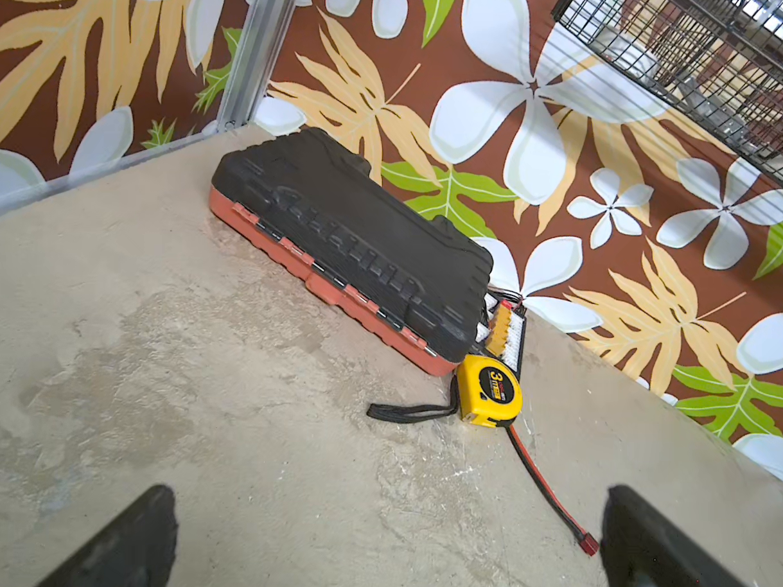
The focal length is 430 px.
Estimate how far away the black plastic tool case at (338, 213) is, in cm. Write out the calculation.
Real span ≈ 25.6 cm
Opposite edges: (249, 147), (478, 317)
Apparent span = √((478 − 249)² + (317 − 147)²) = 285 px
Distance from the camera = focal length × real span ÷ apparent span = 430 × 25.6 ÷ 285 = 38.6 cm
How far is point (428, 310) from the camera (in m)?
0.36
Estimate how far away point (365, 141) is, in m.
0.60
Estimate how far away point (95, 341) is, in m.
0.26
